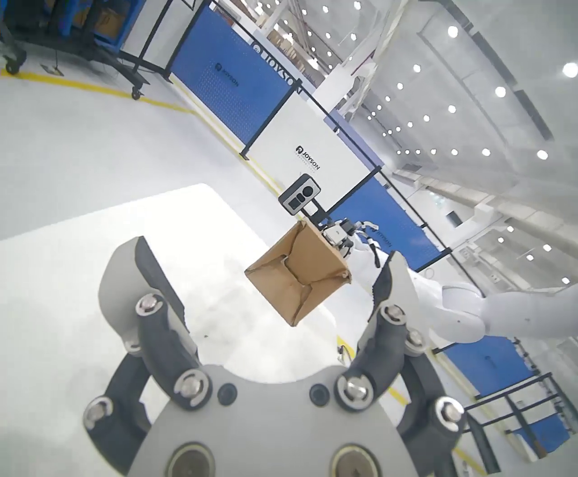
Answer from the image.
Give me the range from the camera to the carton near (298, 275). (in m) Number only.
0.237

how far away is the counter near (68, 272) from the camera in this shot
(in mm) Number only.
253

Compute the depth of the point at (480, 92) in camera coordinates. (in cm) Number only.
379.0

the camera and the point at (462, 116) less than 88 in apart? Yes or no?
No.

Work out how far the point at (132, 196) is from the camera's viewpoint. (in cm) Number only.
119.6

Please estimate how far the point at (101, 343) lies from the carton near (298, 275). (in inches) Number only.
9.0

